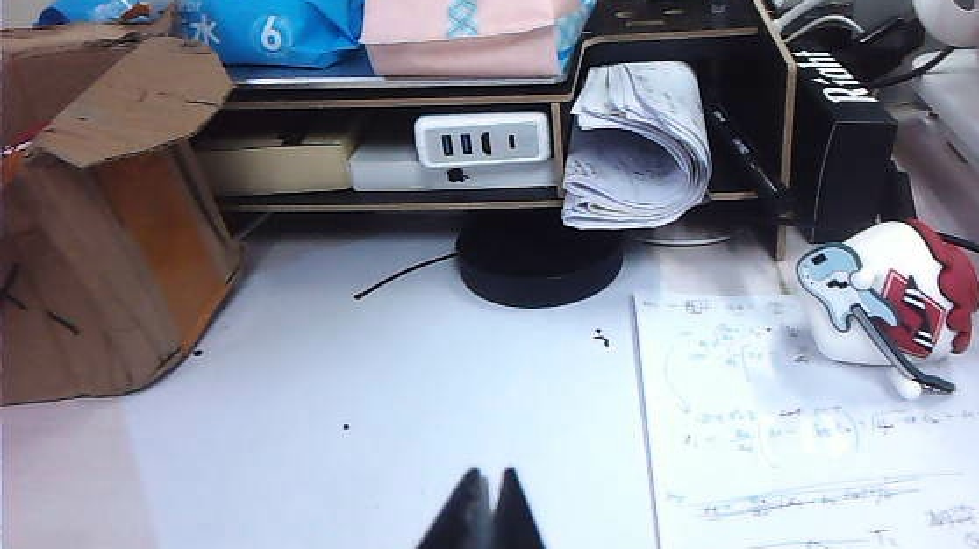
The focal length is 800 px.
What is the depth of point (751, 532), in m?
0.30
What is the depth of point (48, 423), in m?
0.38
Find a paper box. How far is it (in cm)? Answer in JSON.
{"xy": [118, 251], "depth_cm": 36.7}
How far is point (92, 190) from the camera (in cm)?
35.1
